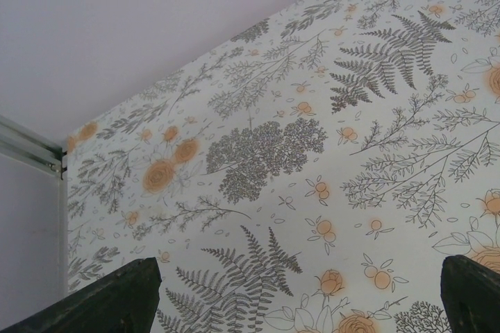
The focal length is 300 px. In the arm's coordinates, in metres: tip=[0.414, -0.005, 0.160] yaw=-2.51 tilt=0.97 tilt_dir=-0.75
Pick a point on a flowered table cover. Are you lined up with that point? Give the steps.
Flowered table cover: pixel (347, 152)
Spot straight below the gripper: (354, 306)
Offset right in the picture ≈ 0.007 m (as if seen from straight overhead; perspective puts the point's pixel left of the landing spot)
Offset up in the picture ≈ 0.131 m
Picture right, in the arm's axes = (cos(yaw), sin(yaw)) = (cos(-2.51), sin(-2.51)) = (-0.807, -0.590)
Picture up, in the arm's axes = (-sin(yaw), cos(yaw)) = (0.590, -0.807)
Move = offset right * picture right + offset up * picture up = 0.007 * (-0.807, -0.590) + 0.131 * (0.590, -0.807) = (0.072, -0.110) m
New position = tip + move = (0.414, -0.005) + (0.072, -0.110) = (0.486, -0.115) m
Length of the move = sqrt(0.072^2 + (-0.110)^2) = 0.131 m
Lined up (within 0.02 m)? 0.131 >= 0.02, so no
